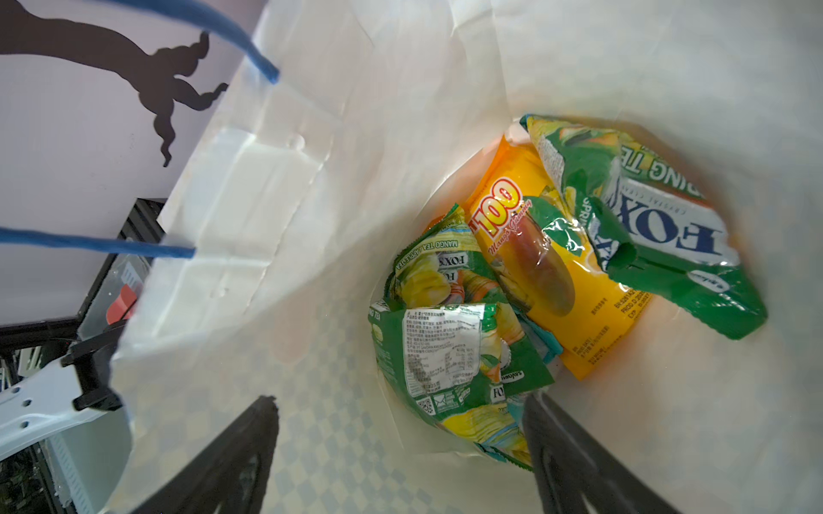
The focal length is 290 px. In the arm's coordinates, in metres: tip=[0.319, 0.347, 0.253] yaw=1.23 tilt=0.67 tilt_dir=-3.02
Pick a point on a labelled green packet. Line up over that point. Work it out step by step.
Labelled green packet: pixel (445, 351)
Going straight down, the gripper lands at: (458, 344)
Offset right in the image ≈ -0.010 m
Offset up in the image ≈ -0.006 m
Image right, in the arm's axes = (cos(yaw), sin(yaw)) = (cos(1.23), sin(1.23)) = (0.334, 0.942)
Image up, in the arm's axes = (-sin(yaw), cos(yaw)) = (-0.942, 0.334)
Move = offset right × image right + offset up × image up = -0.010 × (0.334, 0.942) + (-0.006) × (-0.942, 0.334) = (0.002, -0.011) m
Target = tip + move = (0.319, 0.347) + (0.002, -0.011) = (0.321, 0.336) m
Length of the move = √(0.002² + (-0.011)²) = 0.011 m
Lined up before moving (within 0.02 m)? 0.011 < 0.02, so yes
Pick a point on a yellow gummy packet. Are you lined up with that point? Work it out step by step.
Yellow gummy packet: pixel (535, 267)
Going straight down, the gripper lands at: (458, 344)
Offset right in the image ≈ 0.058 m
Offset up in the image ≈ 0.055 m
Image right, in the arm's axes = (cos(yaw), sin(yaw)) = (cos(1.23), sin(1.23)) = (0.334, 0.942)
Image up, in the arm's axes = (-sin(yaw), cos(yaw)) = (-0.942, 0.334)
Move = offset right × image right + offset up × image up = 0.058 × (0.334, 0.942) + 0.055 × (-0.942, 0.334) = (-0.032, 0.073) m
Target = tip + move = (0.319, 0.347) + (-0.032, 0.073) = (0.287, 0.420) m
Length of the move = √((-0.032)² + 0.073²) = 0.080 m
Lined up (within 0.02 m)? 0.080 ≥ 0.02, so no
